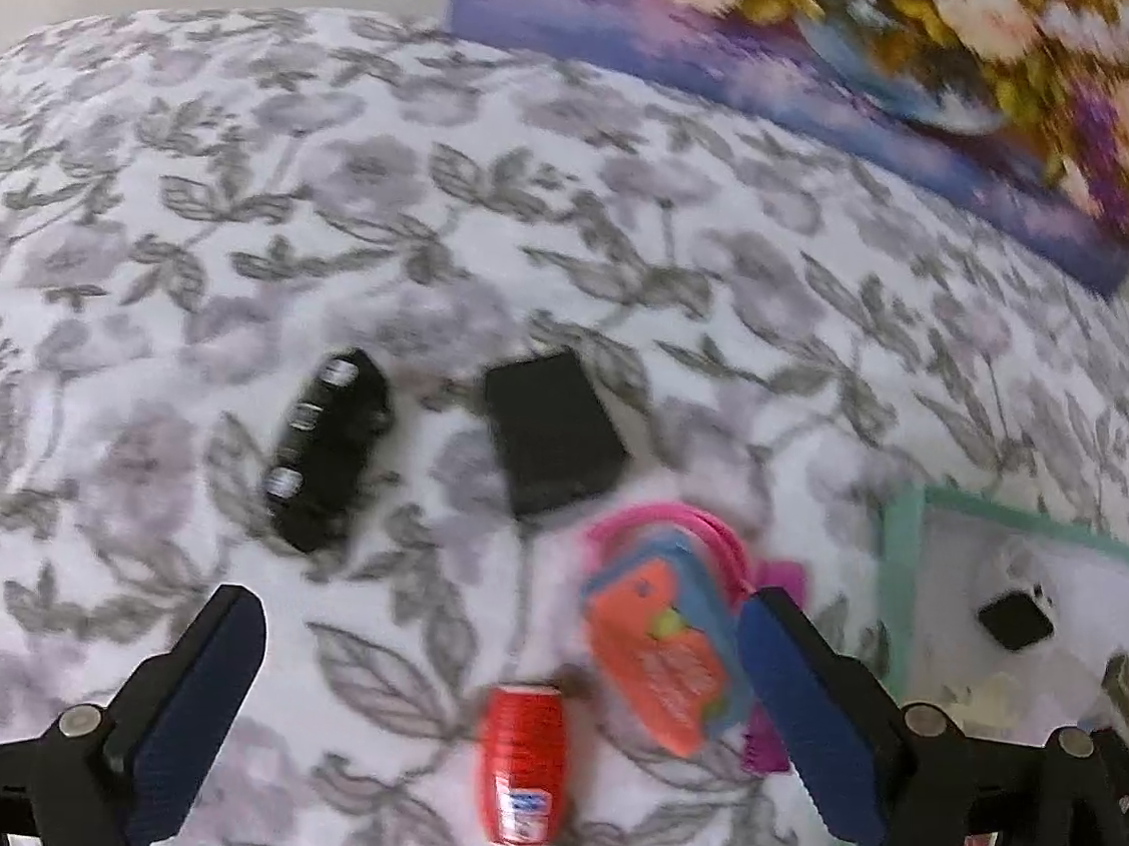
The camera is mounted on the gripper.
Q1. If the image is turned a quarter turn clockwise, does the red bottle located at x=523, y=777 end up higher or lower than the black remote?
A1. lower

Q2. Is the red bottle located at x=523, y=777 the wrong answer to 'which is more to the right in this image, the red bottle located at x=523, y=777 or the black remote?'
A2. no

